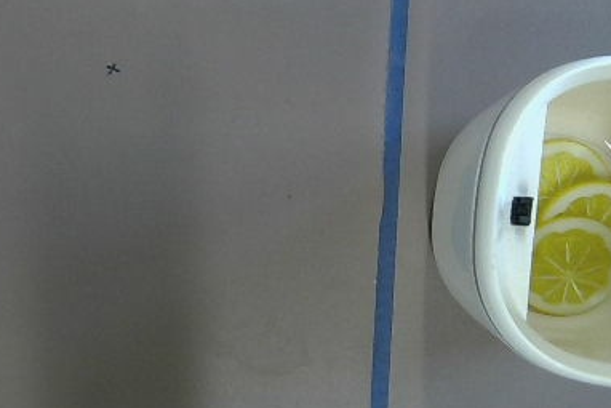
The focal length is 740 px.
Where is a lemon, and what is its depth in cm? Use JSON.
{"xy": [575, 256], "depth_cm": 41.4}
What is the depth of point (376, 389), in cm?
43.1
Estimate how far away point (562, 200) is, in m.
0.411
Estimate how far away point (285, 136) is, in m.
0.434
